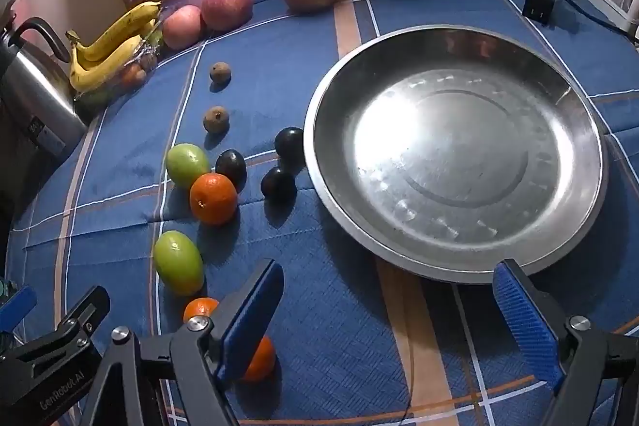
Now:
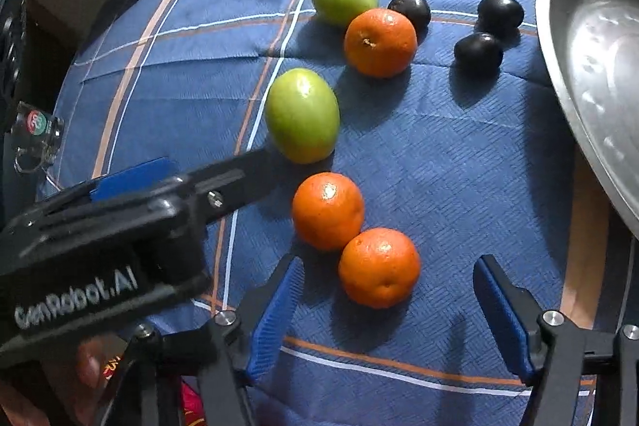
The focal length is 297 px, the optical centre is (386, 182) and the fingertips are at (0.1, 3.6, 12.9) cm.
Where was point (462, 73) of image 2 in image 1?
[271, 202]
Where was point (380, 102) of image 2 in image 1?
[226, 240]
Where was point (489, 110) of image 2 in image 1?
[294, 223]
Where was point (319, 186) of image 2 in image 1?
[196, 308]
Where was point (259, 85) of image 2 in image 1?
[153, 245]
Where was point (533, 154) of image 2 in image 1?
[333, 243]
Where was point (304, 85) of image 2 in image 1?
[172, 243]
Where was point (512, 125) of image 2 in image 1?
[313, 227]
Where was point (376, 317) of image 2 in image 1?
[263, 389]
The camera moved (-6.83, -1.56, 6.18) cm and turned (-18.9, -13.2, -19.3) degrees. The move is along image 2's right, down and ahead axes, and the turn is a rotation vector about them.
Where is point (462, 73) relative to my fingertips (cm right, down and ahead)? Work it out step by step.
Same point in image 1: (271, 202)
Lens distortion: too large to triangulate
Estimated depth ≈ 15.8 cm
Right of the camera ≈ 4.3 cm
Down from the camera ≈ -6.2 cm
From the fingertips = (right, down, depth) − fingertips = (4.3, -6.2, 15.8) − (0.1, 3.6, 12.9) = (4.2, -9.8, 2.9) cm
Between the fingers? no
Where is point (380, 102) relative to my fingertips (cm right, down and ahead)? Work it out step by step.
Same point in image 1: (226, 240)
Lens distortion: too large to triangulate
Estimated depth ≈ 16.3 cm
Right of the camera = (x − centre x) × depth / focal length = (380 − 386) × 16.3 / 297 = -0.3 cm
Down from the camera = (y − centre y) × depth / focal length = (102 − 182) × 16.3 / 297 = -4.4 cm
From the fingertips = (right, down, depth) − fingertips = (-0.3, -4.4, 16.3) − (0.1, 3.6, 12.9) = (-0.4, -8.0, 3.4) cm
Between the fingers? no
